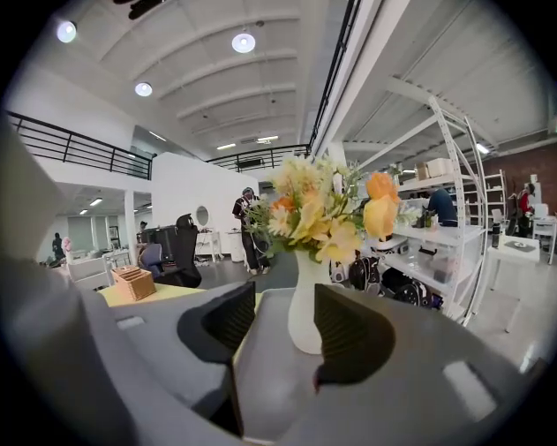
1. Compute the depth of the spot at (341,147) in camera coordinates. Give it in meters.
~2.34 m
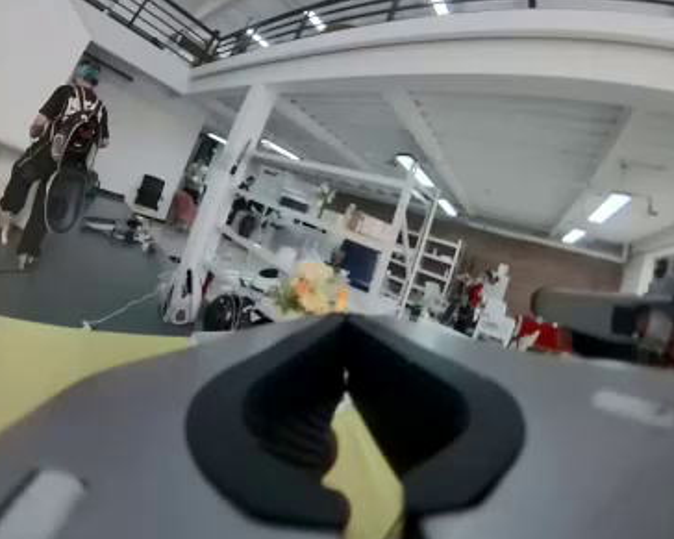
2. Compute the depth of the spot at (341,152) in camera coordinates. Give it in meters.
~4.78 m
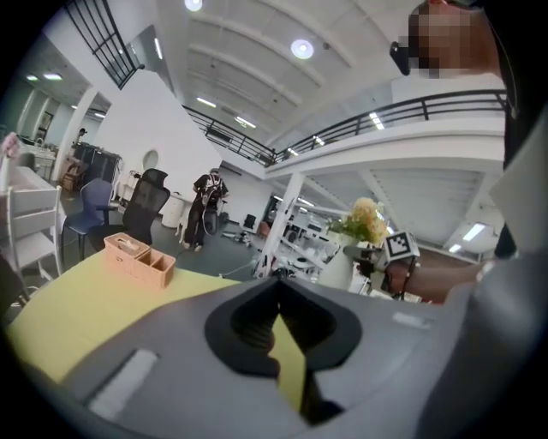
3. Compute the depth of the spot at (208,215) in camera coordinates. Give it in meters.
~2.21 m
